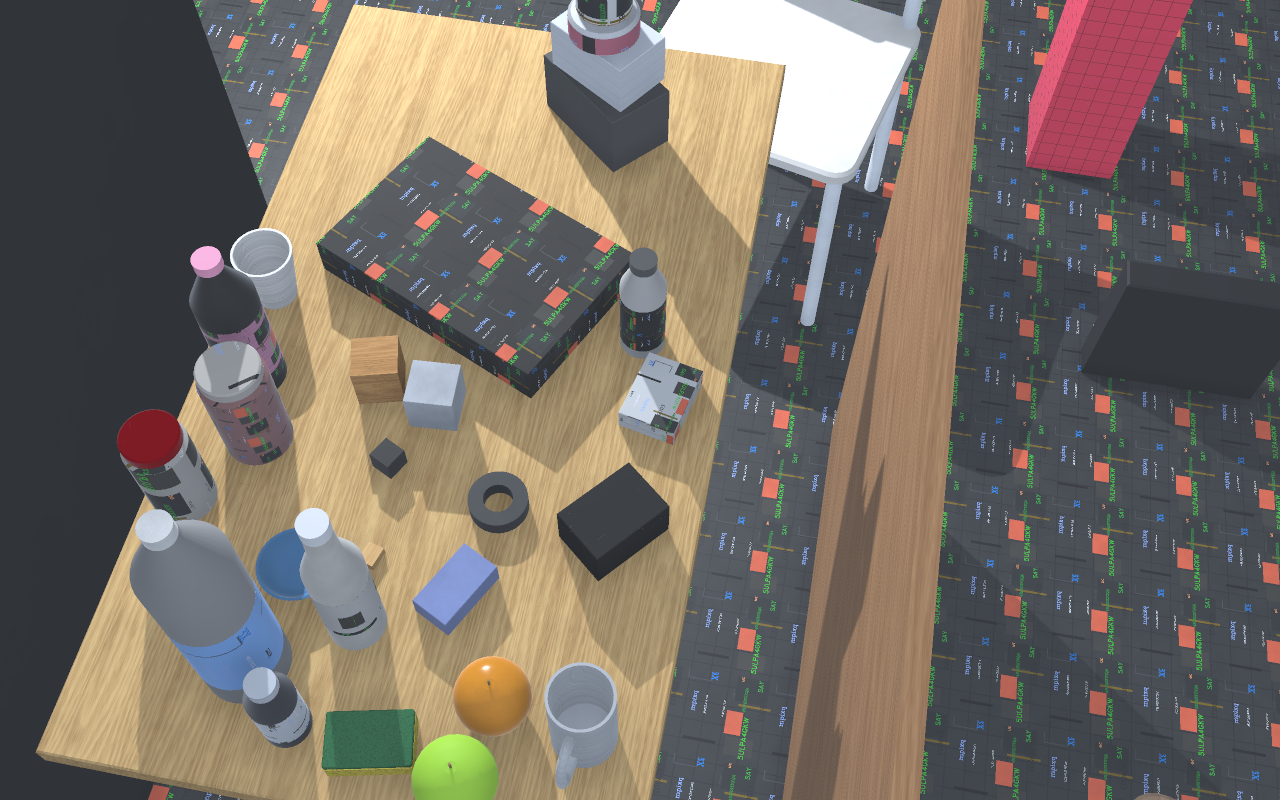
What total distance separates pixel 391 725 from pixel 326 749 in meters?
0.064

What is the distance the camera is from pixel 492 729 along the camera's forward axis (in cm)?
127.5

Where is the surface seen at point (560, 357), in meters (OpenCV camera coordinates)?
(-0.090, -0.048, 1.527)

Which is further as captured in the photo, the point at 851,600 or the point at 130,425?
the point at 851,600

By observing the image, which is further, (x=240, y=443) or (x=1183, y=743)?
(x=1183, y=743)

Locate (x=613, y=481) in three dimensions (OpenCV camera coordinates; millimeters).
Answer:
(-27, 85, 1401)

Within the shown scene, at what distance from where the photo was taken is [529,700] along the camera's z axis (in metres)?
1.293

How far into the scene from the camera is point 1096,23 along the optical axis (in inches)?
100.51

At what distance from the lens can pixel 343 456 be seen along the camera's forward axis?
1477 mm

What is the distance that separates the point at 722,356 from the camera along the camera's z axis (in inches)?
60.91

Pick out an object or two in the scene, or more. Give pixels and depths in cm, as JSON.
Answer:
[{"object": "jar", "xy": [243, 402], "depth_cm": 136.3}, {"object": "bottle", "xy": [339, 583], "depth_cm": 123.7}]

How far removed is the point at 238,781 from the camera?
1.294 meters

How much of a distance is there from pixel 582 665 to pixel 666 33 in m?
1.541

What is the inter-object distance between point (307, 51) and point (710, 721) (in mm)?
1790

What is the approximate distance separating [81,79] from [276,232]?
35.6 cm

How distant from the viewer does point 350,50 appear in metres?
1.794

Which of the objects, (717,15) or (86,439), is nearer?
(86,439)

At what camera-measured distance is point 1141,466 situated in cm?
253.6
